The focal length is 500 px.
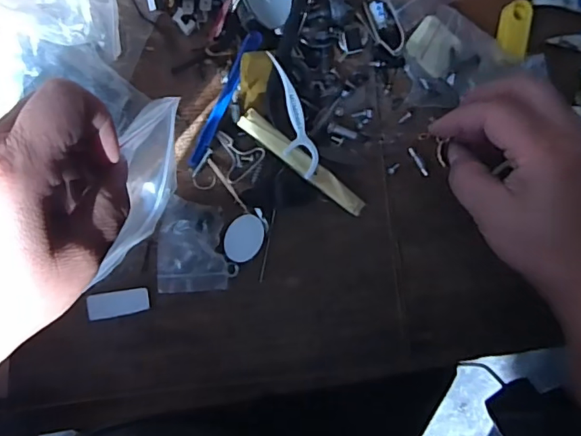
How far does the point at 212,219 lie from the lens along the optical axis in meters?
0.291

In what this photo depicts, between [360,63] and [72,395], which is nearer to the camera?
[72,395]

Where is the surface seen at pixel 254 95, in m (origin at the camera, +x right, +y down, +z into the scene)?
(-0.023, -0.072, 0.305)

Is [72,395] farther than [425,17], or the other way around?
[425,17]

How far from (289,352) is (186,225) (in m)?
0.102

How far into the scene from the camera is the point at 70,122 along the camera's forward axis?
17.8cm

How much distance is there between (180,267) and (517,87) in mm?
204

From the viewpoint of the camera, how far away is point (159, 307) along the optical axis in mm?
286

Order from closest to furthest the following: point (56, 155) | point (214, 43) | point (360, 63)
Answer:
point (56, 155) → point (214, 43) → point (360, 63)

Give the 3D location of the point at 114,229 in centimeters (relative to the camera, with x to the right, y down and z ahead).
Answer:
(-7.4, 0.5, 20.1)

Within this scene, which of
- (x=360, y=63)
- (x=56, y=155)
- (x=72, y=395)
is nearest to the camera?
(x=56, y=155)

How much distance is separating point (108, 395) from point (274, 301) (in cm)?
11.4

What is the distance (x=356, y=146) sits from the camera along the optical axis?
1.079ft

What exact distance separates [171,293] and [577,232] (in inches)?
8.34

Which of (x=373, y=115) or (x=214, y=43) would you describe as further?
(x=373, y=115)

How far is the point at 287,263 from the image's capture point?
31.6cm

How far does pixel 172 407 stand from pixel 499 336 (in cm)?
20.7

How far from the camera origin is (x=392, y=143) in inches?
13.35

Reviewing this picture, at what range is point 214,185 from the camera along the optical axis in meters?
0.302

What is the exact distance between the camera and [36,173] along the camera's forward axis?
0.548 ft

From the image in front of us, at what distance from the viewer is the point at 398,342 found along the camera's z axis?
331mm

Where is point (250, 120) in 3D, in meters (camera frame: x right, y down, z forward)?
(-0.025, -0.056, 0.296)

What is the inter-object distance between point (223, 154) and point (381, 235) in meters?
0.112
